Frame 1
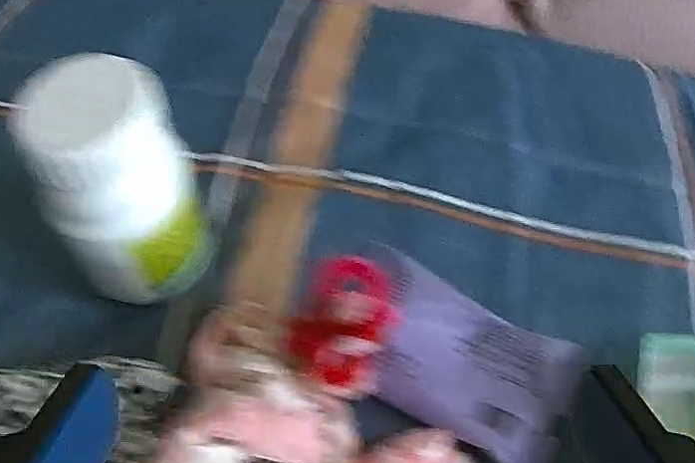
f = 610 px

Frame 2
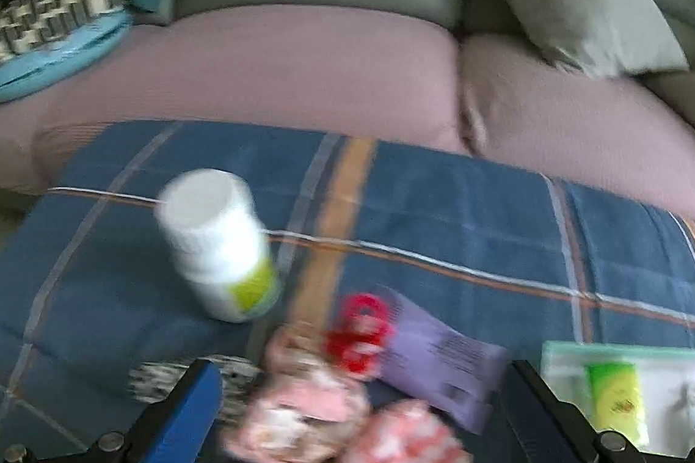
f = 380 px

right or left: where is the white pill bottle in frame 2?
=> left
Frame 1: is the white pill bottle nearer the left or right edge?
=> left
